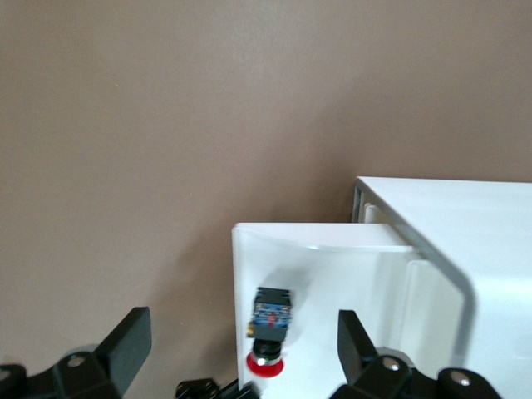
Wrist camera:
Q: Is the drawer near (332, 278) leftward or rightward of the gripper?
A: right
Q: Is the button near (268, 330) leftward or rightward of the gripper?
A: right
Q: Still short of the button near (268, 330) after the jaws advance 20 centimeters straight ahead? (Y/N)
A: N
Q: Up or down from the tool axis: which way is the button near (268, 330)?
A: down
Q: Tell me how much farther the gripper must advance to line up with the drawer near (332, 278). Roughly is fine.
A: 0.12 meters
